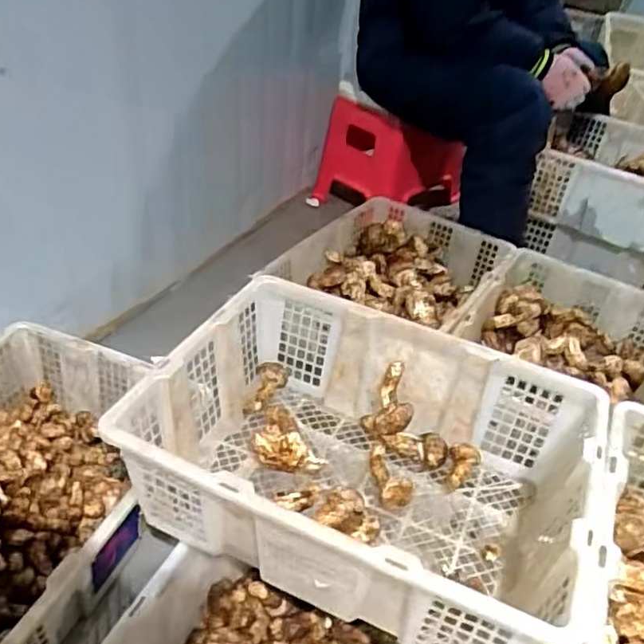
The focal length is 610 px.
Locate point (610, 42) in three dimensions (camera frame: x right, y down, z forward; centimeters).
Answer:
(101.8, -98.6, 220.7)

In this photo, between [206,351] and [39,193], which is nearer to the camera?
[206,351]

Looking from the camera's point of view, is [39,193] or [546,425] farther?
[39,193]

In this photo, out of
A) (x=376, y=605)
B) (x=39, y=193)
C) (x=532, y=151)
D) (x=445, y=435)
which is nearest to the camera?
(x=376, y=605)

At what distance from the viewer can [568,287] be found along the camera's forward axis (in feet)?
4.509

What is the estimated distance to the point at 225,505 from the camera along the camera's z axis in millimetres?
630

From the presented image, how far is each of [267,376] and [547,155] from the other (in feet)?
3.042

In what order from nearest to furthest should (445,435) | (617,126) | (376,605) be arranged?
(376,605), (445,435), (617,126)

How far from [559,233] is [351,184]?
2.074 ft

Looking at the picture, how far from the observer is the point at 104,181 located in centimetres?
106.8

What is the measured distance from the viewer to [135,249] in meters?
1.191

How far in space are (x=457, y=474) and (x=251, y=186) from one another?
862mm

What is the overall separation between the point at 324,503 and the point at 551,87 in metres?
1.078

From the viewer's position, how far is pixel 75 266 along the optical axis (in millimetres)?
1194

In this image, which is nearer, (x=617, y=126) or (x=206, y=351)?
(x=206, y=351)

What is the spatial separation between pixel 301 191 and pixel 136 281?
73.9 centimetres

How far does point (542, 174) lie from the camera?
4.715 feet

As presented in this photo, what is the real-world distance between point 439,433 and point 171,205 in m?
0.657

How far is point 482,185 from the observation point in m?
1.326

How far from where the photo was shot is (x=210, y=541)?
2.268 feet

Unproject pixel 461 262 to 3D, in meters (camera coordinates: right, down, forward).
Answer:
(0.328, -0.138, 1.444)

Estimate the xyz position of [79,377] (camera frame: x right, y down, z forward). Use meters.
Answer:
(-0.401, 0.092, 1.011)

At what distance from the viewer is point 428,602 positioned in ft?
1.836
